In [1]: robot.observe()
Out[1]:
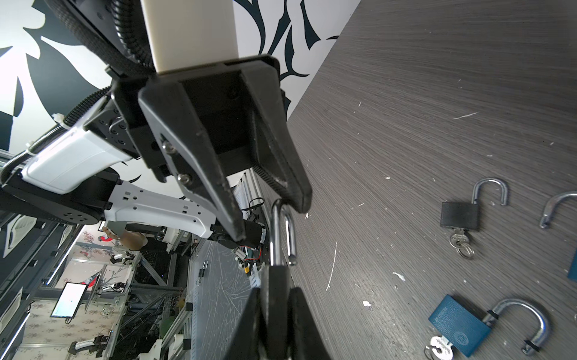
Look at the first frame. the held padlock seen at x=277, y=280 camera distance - 77 mm
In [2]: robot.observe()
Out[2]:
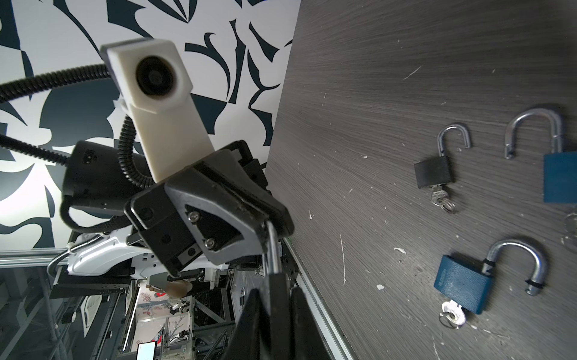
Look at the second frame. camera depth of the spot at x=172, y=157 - 144 mm
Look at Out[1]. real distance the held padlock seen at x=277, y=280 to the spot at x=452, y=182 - 283 mm
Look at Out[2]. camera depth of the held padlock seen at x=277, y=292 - 75 mm
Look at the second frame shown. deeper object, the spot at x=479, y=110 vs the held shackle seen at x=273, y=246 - The spot at x=479, y=110
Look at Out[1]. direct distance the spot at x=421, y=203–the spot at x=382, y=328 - 161 mm
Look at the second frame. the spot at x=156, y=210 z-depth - 131 mm
